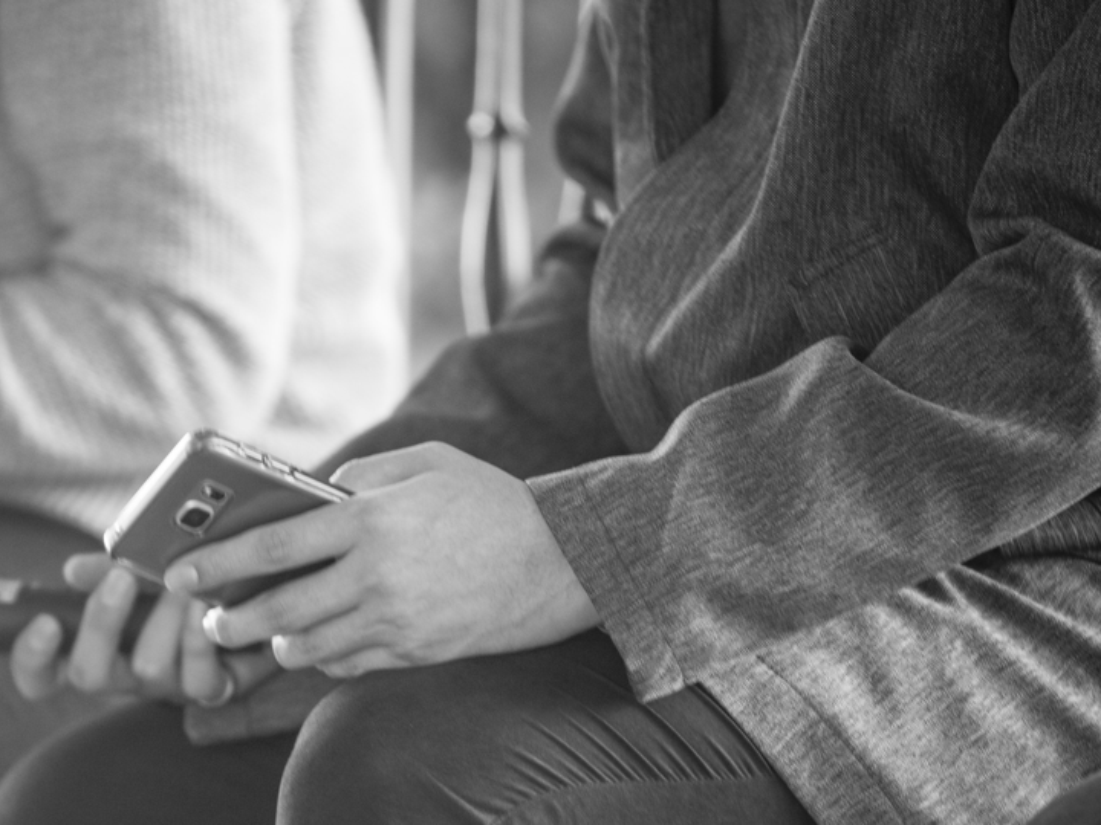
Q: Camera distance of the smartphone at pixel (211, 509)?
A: 109.9 centimetres
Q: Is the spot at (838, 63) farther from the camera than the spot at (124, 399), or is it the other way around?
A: the spot at (124, 399)
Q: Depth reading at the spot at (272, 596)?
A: 109.2 centimetres
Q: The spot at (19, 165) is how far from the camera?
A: 153.1 centimetres
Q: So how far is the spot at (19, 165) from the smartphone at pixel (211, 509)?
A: 48.3 centimetres
